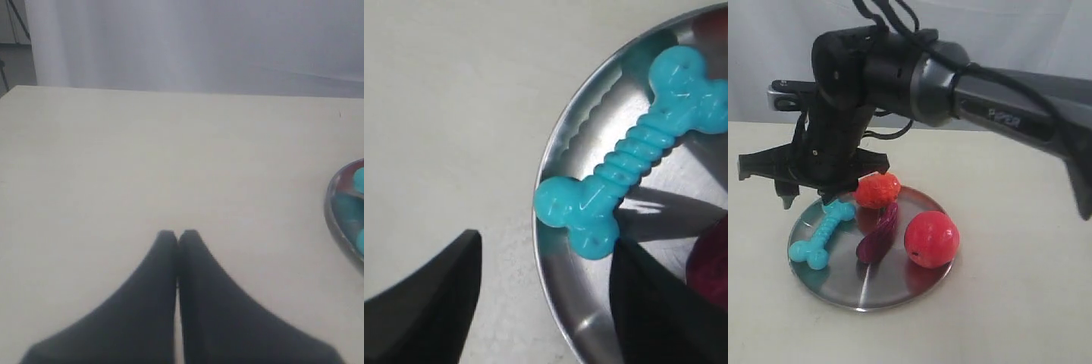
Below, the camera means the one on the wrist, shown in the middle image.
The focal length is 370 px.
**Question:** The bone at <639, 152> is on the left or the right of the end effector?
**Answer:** right

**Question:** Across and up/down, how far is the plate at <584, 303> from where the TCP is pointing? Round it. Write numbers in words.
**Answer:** three centimetres to the right, then nine centimetres down

